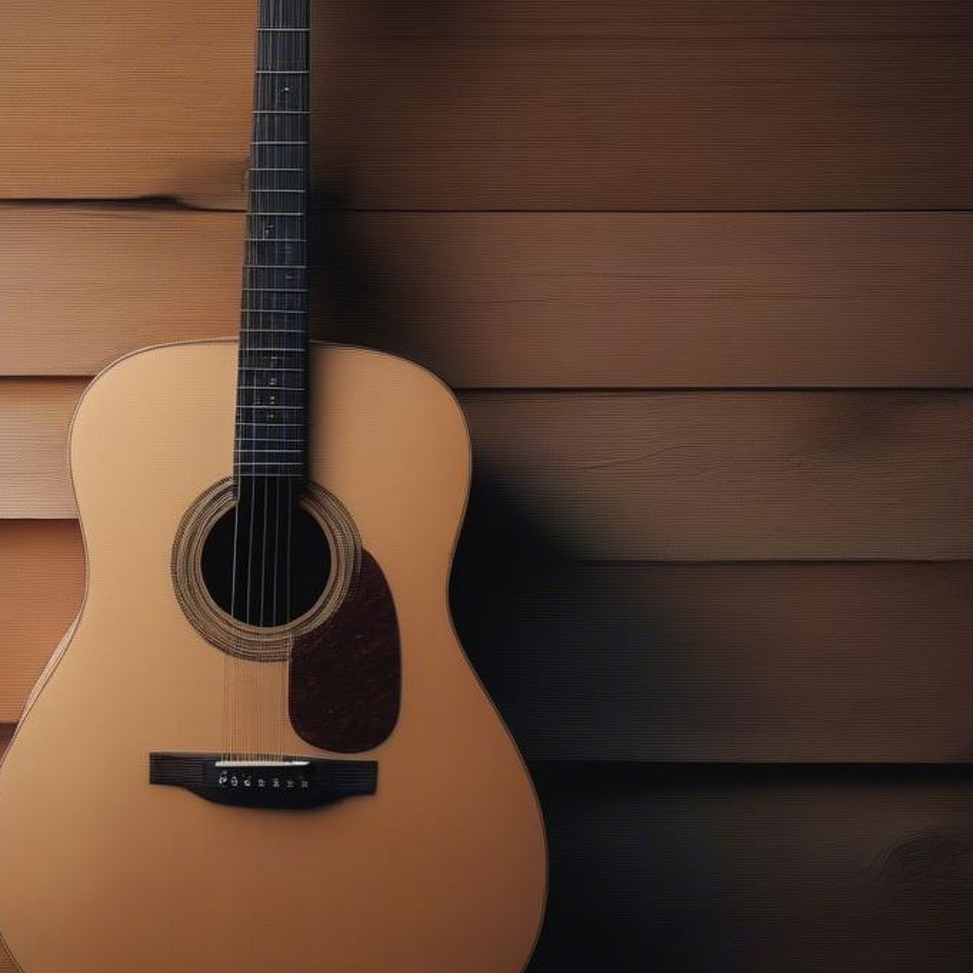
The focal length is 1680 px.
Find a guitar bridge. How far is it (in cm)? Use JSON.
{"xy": [266, 777], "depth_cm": 119.6}
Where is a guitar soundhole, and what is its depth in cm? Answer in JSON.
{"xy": [265, 562], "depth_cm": 121.9}
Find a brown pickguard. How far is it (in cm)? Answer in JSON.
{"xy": [349, 669], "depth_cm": 120.1}
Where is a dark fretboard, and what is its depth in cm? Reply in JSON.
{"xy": [279, 212], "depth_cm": 122.7}
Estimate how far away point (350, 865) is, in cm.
120.2
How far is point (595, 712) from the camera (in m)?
1.363
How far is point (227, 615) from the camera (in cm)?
121.2
